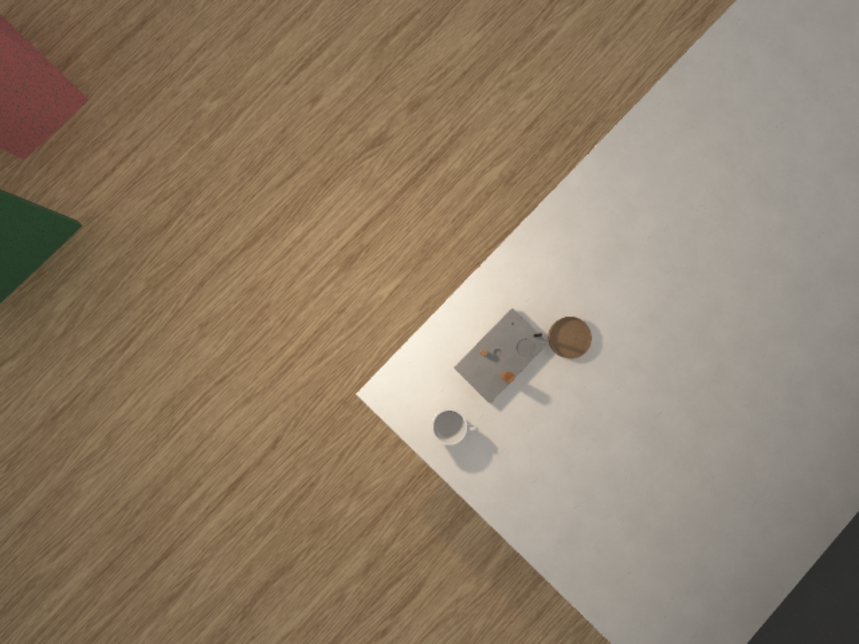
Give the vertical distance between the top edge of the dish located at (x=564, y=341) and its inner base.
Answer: Approximately 1.4 centimeters.
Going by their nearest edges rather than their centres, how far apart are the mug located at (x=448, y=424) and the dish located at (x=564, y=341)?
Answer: Approximately 24.5 centimeters.
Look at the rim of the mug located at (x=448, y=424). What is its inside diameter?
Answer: Approximately 6.9 centimeters.
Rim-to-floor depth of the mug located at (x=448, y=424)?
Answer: Approximately 5.7 centimeters.
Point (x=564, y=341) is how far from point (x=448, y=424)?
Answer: Approximately 32.6 centimeters.
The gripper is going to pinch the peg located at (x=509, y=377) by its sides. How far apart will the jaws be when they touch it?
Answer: Approximately 2.2 centimeters.
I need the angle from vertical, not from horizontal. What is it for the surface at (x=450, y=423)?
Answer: Approximately 89°.
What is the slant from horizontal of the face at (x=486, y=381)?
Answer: Approximately 0°.
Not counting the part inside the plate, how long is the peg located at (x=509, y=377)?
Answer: Approximately 4.4 centimeters.
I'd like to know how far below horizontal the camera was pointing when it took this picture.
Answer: Approximately 85°.
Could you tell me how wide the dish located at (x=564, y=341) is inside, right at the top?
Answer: Approximately 9.4 centimeters.
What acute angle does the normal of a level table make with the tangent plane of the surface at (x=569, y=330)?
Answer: Approximately 90°.
